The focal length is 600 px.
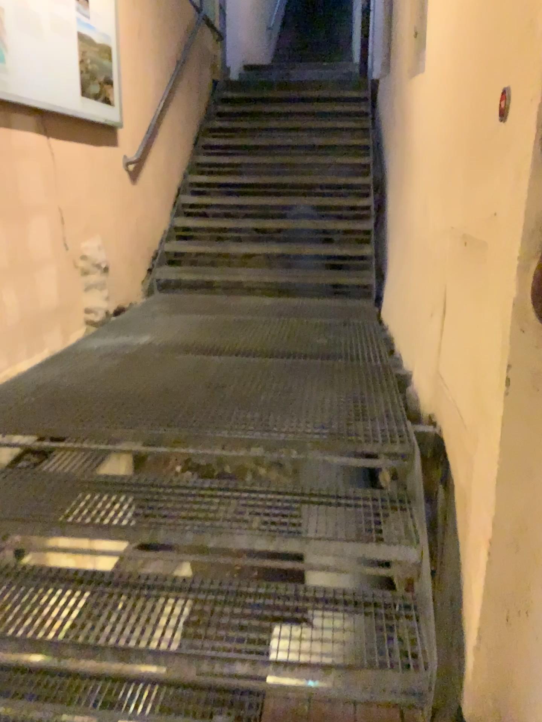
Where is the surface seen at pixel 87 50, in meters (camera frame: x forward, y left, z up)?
(3.23, 0.97, 1.62)

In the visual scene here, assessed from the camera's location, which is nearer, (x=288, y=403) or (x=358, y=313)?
(x=288, y=403)

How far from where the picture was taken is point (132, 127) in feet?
13.6

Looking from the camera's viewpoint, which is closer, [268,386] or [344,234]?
[268,386]

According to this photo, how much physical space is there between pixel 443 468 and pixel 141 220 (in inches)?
124

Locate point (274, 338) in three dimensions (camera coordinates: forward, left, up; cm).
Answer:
(327, -2, 8)

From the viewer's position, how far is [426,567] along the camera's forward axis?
179cm

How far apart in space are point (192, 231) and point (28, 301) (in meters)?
2.27

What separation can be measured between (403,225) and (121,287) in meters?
1.84

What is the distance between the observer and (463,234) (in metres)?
1.73

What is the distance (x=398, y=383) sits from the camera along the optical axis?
2553mm

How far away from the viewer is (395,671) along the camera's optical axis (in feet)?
4.99

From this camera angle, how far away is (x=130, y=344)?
10.2 ft

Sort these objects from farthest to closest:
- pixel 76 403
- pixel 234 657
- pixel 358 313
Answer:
pixel 358 313, pixel 76 403, pixel 234 657

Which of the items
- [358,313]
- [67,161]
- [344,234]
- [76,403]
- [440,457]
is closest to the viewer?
[440,457]

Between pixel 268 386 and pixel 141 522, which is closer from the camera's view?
pixel 141 522

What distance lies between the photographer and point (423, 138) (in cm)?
304

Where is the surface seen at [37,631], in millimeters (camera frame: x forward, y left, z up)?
(1627, 628, -751)

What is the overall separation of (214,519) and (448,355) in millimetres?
889

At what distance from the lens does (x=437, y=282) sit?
85.3 inches

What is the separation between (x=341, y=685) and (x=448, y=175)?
1569 millimetres

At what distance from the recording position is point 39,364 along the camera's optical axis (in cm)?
275

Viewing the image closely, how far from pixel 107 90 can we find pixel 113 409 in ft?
7.17
